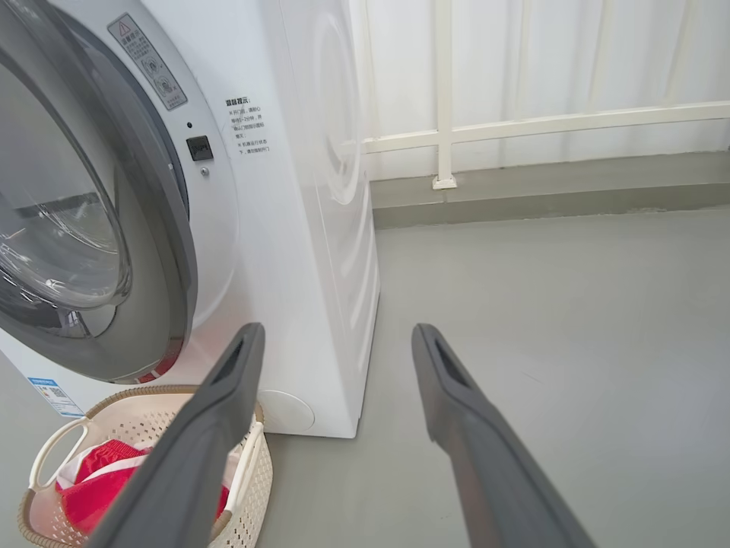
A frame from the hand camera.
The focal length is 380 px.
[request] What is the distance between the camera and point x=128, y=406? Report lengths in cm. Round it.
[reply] 55cm from the camera.
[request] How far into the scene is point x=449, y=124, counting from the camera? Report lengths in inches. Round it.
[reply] Around 46in.
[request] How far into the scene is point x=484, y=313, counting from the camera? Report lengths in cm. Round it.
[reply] About 83cm from the camera.
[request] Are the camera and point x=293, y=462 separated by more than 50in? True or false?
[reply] False
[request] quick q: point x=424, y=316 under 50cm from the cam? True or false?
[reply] False
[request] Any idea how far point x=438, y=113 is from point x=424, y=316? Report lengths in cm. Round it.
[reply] approx 66cm
